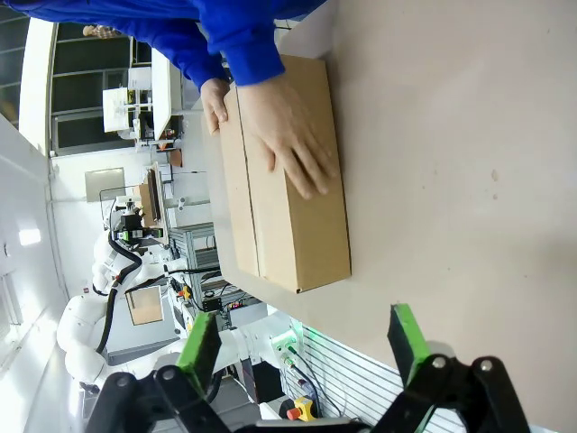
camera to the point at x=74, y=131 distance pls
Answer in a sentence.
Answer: The camera's distance to the point at x=74, y=131 comes out to 201.7 inches.
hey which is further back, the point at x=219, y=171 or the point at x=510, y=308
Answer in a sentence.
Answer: Ranking the point at x=219, y=171 and the point at x=510, y=308 by depth, the farther comes out as the point at x=219, y=171.
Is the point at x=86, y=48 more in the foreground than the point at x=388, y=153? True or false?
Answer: false
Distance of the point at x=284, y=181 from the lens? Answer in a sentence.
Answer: From where the picture was taken, the point at x=284, y=181 is about 17.9 inches away.
